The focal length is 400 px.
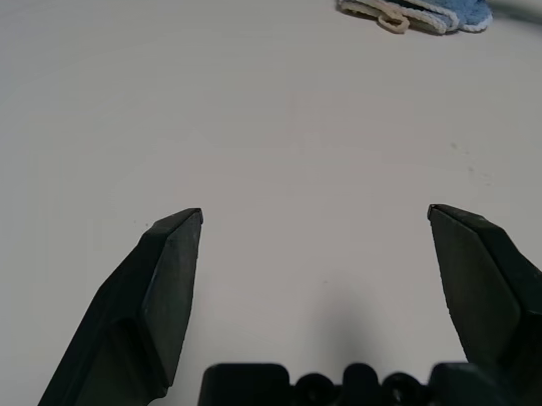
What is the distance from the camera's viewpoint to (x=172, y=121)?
29.0 centimetres

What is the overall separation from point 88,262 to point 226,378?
0.158m

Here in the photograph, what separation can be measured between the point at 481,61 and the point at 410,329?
0.321 metres

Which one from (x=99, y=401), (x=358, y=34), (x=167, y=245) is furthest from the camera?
(x=358, y=34)

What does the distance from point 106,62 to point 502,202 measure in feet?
1.081

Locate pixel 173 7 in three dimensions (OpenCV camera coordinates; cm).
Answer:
(-10.9, -22.0, 44.5)

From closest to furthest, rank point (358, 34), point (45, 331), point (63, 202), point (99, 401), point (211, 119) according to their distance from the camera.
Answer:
point (99, 401) < point (45, 331) < point (63, 202) < point (211, 119) < point (358, 34)

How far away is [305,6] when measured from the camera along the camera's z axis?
471 mm

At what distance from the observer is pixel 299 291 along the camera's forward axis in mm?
193

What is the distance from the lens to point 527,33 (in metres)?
0.440

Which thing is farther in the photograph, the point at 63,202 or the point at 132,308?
the point at 63,202

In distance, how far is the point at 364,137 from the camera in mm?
289

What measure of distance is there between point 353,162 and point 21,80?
0.265 meters

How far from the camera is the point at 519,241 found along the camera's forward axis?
8.72 inches

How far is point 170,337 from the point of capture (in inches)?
3.70

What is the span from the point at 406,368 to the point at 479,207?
4.91 inches

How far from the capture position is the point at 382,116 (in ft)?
1.016

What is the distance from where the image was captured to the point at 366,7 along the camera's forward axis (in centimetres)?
44.8

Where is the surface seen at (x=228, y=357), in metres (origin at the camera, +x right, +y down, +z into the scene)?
(-0.018, 0.066, 0.169)

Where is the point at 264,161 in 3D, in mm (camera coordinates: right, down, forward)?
(-4, -28, 263)

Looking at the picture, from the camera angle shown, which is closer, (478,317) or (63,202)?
(478,317)

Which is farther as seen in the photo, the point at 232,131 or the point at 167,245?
the point at 232,131

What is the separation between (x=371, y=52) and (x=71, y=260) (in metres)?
0.330
